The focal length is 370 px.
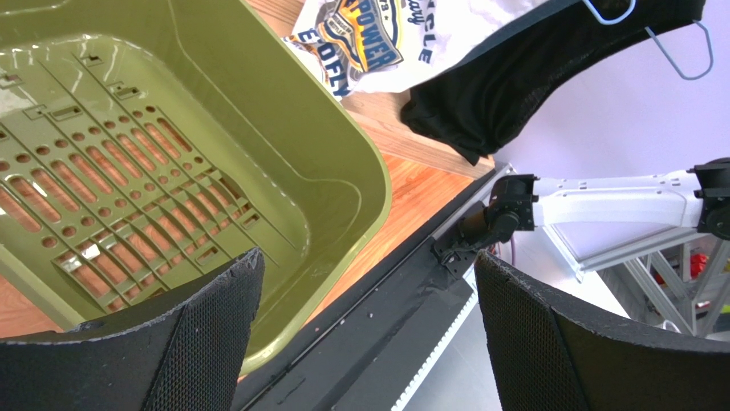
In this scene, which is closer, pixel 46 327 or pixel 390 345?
pixel 46 327

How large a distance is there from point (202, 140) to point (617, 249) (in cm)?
84.5

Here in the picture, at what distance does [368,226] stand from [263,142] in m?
0.19

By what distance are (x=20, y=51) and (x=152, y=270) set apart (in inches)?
9.97

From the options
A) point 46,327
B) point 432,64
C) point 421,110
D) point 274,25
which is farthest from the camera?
point 421,110

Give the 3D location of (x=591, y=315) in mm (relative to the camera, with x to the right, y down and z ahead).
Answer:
(50, 24, 83)

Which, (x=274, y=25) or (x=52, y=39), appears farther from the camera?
(x=274, y=25)

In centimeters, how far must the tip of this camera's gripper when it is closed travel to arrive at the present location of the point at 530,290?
6.7

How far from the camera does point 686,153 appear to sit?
67.6 centimetres

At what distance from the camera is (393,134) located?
605 mm

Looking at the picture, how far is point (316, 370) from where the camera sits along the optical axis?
0.41 meters

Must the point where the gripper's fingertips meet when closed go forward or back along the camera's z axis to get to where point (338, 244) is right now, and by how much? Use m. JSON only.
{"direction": "forward", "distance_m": 0.218}

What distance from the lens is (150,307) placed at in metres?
0.09

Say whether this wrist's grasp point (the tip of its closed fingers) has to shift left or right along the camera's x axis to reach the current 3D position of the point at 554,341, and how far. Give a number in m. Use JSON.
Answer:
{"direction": "right", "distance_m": 0.042}

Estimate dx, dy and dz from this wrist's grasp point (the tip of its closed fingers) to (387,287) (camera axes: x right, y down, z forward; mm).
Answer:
(25, 92, 372)

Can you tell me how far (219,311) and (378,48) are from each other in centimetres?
47.3

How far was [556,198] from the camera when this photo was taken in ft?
1.71

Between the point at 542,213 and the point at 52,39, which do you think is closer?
the point at 52,39

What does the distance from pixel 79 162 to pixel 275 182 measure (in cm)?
19.6

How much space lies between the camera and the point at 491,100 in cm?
65.6

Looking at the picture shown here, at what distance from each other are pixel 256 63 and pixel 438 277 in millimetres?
398

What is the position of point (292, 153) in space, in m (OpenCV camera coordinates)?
(-0.089, -0.064, 0.427)

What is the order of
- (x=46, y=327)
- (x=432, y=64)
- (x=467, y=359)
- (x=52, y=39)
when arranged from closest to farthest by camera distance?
(x=46, y=327) → (x=52, y=39) → (x=432, y=64) → (x=467, y=359)

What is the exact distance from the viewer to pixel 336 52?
51.2 centimetres

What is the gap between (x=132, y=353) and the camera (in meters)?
0.07

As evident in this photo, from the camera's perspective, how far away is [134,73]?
42.2cm

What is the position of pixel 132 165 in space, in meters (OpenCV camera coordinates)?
(-0.248, -0.046, 0.383)
